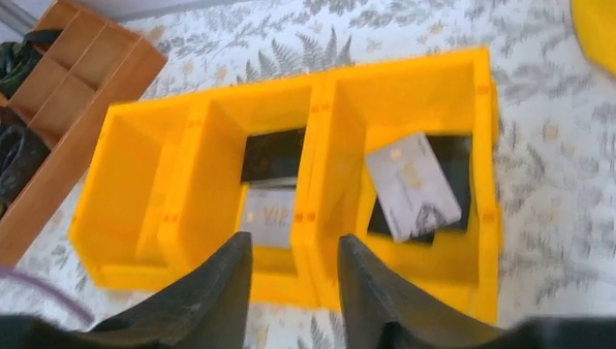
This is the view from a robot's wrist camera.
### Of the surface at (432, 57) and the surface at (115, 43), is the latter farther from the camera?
yes

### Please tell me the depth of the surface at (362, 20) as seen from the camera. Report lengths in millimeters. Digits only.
466

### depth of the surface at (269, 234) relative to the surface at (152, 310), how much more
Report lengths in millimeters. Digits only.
319

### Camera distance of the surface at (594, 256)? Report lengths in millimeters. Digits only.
298

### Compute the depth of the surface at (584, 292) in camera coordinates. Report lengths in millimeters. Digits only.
292

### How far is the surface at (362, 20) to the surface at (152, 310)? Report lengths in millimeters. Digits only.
435

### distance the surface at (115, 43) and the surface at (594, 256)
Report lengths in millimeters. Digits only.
562

